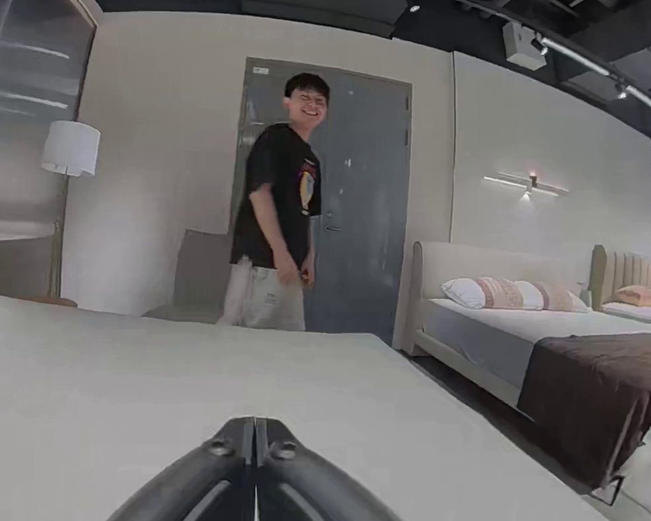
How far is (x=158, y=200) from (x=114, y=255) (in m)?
0.558

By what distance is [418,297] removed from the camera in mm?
3012

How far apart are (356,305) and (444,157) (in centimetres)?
152.3

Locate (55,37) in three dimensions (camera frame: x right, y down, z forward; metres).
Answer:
(-1.864, -1.632, 1.879)

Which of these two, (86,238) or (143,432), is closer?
(143,432)

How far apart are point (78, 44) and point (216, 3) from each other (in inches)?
48.30

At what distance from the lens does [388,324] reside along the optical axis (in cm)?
317.9

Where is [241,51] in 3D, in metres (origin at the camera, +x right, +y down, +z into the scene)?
(-0.639, -1.734, 2.735)

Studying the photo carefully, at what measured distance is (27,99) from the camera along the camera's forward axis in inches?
67.95

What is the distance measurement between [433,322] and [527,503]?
94.31 inches

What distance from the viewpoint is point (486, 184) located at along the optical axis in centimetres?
326.1

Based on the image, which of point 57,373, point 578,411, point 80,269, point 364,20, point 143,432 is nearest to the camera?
point 143,432

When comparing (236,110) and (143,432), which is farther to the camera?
(236,110)

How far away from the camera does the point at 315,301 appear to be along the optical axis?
9.877 ft

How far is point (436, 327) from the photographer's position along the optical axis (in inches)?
106.88

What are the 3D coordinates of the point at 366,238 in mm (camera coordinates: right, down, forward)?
(343, -183, 3074)

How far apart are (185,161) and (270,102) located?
2.740 ft

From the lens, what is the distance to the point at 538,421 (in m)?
1.486

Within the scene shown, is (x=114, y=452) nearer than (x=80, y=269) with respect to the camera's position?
Yes

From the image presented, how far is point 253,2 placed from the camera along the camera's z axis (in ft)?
8.489

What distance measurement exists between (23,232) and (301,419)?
236.4 centimetres

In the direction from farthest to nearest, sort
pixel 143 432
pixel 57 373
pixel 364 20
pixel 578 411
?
pixel 364 20 → pixel 578 411 → pixel 57 373 → pixel 143 432

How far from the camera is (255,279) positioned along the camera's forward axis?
1.505 m
